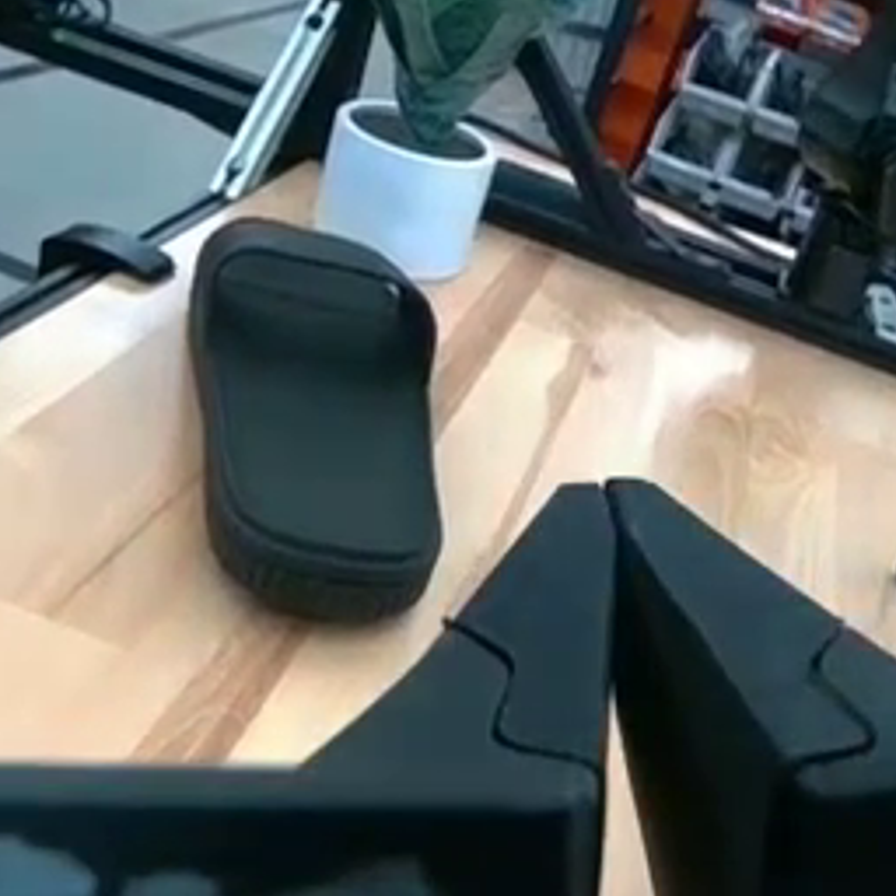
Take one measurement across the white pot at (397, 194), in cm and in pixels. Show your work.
Physical span ≈ 8.7 cm
Edge pixels: (327, 166), (477, 216)
Apparent span = sqrt((477 - 327)^2 + (216 - 166)^2) = 158 px
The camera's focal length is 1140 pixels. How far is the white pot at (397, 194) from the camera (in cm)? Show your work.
Depth = focal length * physical span / apparent span = 1140 * 8.7 / 158 = 62.8 cm
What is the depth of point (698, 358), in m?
0.66
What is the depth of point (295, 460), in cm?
41.4
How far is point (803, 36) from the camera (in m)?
2.10
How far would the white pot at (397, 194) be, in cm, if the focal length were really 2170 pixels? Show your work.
Depth = focal length * physical span / apparent span = 2170 * 8.7 / 158 = 119.5 cm
